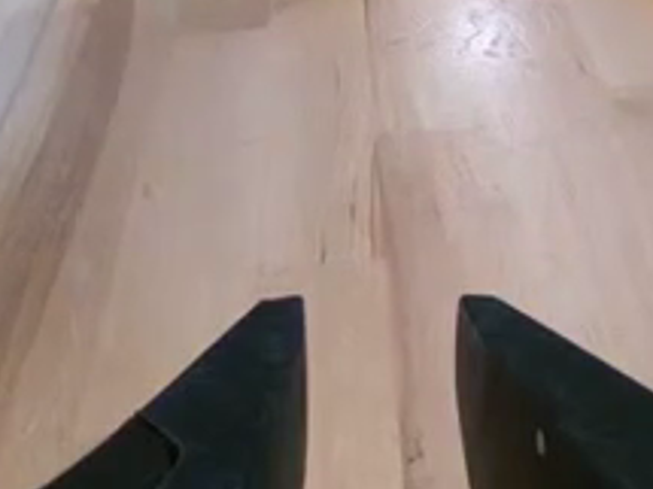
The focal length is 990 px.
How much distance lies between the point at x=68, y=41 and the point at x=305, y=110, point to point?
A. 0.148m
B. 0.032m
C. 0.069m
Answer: A
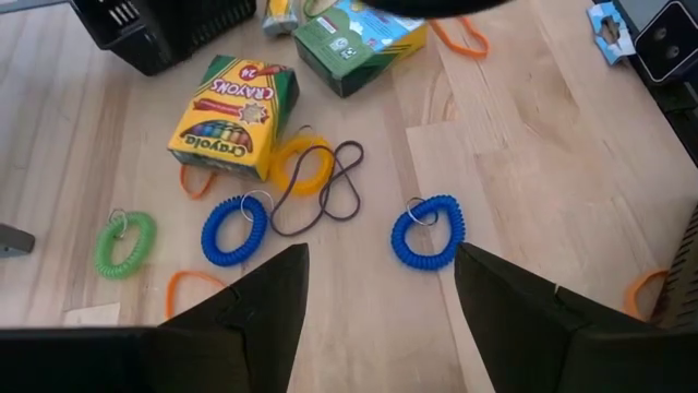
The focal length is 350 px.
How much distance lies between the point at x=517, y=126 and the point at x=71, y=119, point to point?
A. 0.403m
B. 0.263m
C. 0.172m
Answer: A
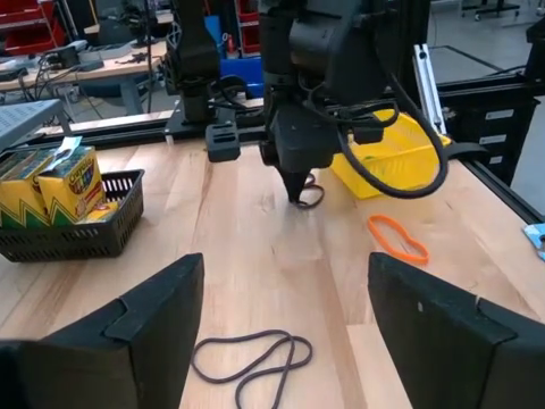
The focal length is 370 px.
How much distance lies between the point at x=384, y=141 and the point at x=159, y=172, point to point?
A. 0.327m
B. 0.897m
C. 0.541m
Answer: A
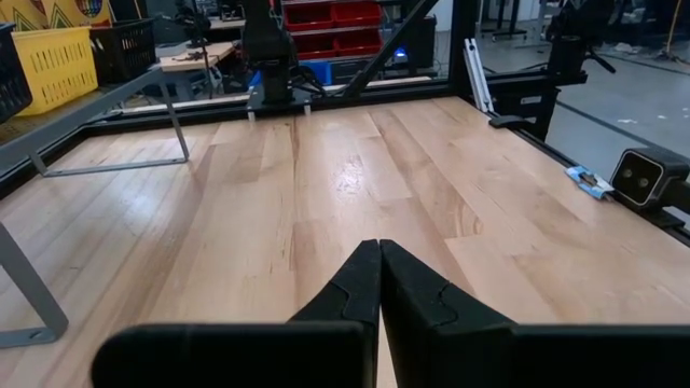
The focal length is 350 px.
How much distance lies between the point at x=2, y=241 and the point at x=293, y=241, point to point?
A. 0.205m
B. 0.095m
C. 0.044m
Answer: A
